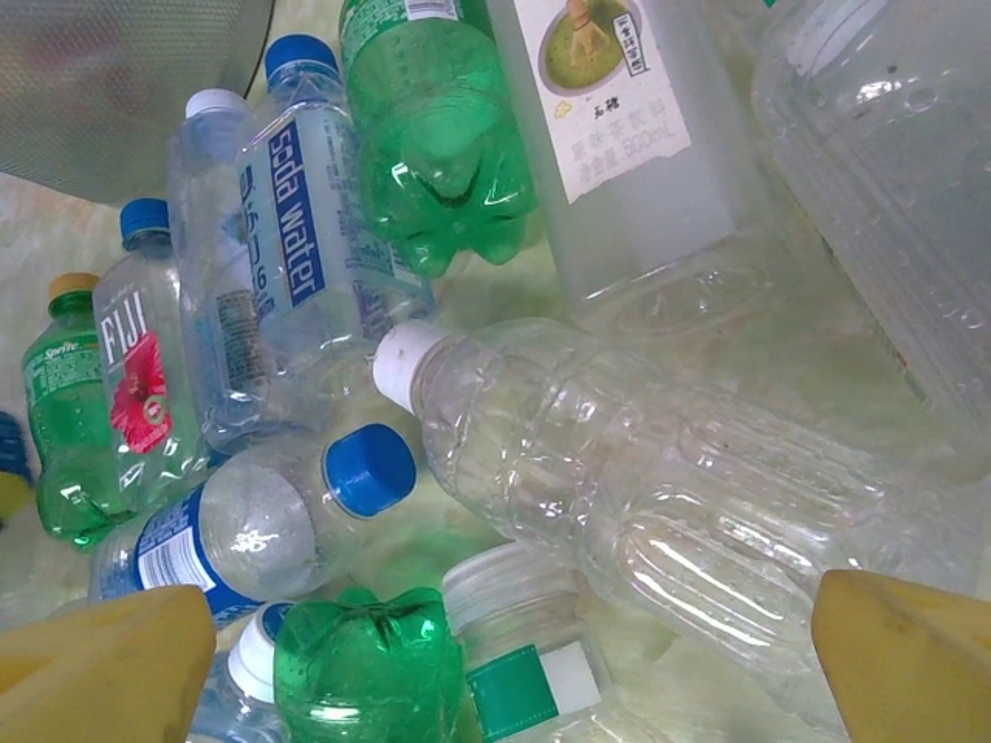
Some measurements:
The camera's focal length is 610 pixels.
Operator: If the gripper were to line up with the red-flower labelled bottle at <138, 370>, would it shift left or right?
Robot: left
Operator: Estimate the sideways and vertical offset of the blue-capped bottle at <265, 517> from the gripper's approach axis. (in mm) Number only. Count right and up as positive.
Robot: [-85, -64]
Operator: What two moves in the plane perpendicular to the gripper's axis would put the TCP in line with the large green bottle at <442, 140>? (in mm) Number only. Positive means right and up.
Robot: [-20, 59]
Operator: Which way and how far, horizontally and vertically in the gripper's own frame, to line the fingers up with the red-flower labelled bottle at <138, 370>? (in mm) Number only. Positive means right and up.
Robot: [-162, -38]
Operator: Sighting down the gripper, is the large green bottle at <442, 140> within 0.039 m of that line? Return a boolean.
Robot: False
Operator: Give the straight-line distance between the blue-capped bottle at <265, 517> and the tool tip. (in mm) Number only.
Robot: 148
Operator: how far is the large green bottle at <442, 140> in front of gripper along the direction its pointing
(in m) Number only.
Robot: 0.133
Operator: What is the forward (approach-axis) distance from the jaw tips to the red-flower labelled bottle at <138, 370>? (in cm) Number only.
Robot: 17.2
